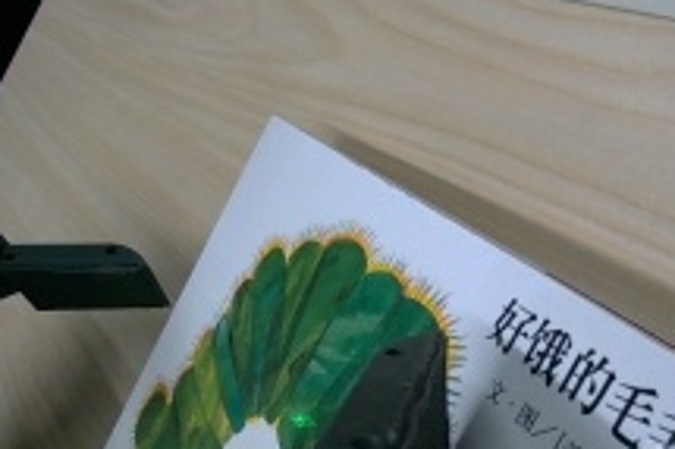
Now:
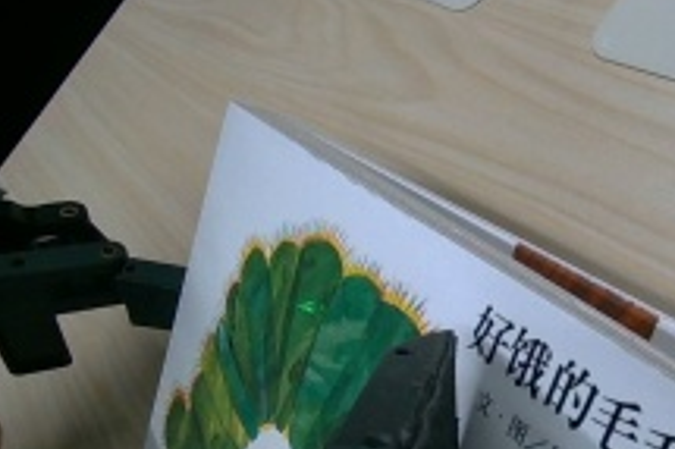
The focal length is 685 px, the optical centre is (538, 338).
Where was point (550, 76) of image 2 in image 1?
[453, 15]
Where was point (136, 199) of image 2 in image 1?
[71, 198]
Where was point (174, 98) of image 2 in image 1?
[99, 87]
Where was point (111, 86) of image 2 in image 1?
[43, 81]
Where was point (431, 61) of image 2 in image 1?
[335, 14]
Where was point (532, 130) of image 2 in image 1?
[436, 78]
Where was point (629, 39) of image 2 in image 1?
out of view
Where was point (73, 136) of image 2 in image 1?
[13, 138]
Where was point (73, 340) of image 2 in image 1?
[24, 351]
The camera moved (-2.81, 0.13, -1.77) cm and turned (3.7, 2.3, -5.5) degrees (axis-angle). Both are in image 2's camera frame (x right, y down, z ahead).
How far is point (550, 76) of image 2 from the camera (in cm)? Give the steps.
Same point in image 1: (453, 15)
Lens distortion: small
With the camera's turn undone = (453, 15) rotated by (-3.7, -2.3, 5.5) degrees = (456, 58)
Parallax in x = 456 - 550 = -94 px
Pixels from centre = 456 - 538 = -82 px
Depth = (focal length × move right - pixels from centre × move ahead) / parallax = (685 × (-2.81) - (-82) × (-1.77)) / (-94) = (-1924.85 - 145.14) / (-94) = -2069.99 / (-94) = 22.0 cm
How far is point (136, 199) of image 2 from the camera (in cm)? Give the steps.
Same point in image 1: (71, 198)
Lens distortion: small
With the camera's turn undone = (71, 198) rotated by (-3.7, -2.3, 5.5) degrees = (50, 194)
Parallax in x = 50 - 136 = -86 px
Pixels from centre = 50 - 538 = -488 px
Depth = (focal length × move right - pixels from centre × move ahead) / parallax = (685 × (-2.81) - (-488) × (-1.77)) / (-86) = (-1924.85 - 863.76) / (-86) = -2788.61 / (-86) = 32.4 cm
